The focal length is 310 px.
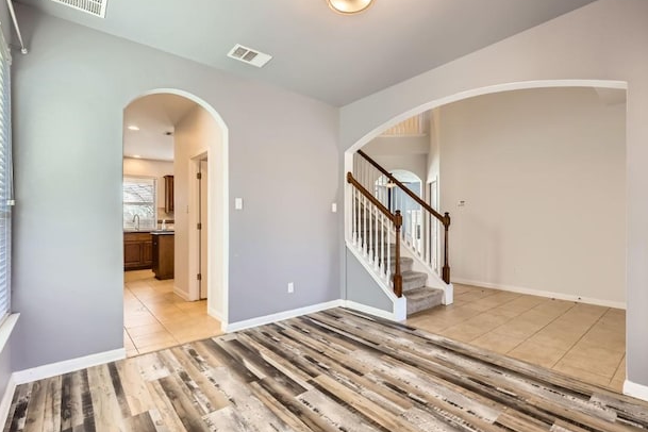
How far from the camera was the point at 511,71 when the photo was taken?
9.10 ft

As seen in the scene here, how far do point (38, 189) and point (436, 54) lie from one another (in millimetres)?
3656

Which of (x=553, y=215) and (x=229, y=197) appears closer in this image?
(x=229, y=197)

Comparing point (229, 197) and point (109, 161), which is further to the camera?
point (229, 197)

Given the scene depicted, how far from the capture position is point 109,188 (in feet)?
8.85

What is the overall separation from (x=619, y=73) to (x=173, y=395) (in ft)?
13.0

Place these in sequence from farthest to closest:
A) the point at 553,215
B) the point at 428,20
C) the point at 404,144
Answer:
the point at 404,144, the point at 553,215, the point at 428,20

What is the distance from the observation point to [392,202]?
10680mm

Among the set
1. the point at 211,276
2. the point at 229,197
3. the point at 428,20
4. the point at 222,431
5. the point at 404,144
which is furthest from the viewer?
the point at 404,144

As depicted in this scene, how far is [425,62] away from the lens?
320 cm

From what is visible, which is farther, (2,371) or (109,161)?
(109,161)

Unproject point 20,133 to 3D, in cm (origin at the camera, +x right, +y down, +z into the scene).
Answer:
(-227, -62, 234)

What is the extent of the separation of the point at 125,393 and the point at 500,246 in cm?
555

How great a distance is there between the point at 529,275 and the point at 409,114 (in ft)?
11.4

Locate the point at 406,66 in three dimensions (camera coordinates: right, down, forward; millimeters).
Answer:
(883, -1588, 3291)

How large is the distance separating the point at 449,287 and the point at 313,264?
6.69 feet

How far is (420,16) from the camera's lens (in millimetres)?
2540

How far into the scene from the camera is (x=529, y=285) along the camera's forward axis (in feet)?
16.5

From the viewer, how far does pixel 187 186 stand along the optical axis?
15.8 feet

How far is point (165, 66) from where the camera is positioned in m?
3.00

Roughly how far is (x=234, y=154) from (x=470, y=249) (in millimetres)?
4587

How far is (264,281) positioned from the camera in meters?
3.65

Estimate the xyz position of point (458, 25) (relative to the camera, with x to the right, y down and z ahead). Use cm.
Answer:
(114, -162, 262)
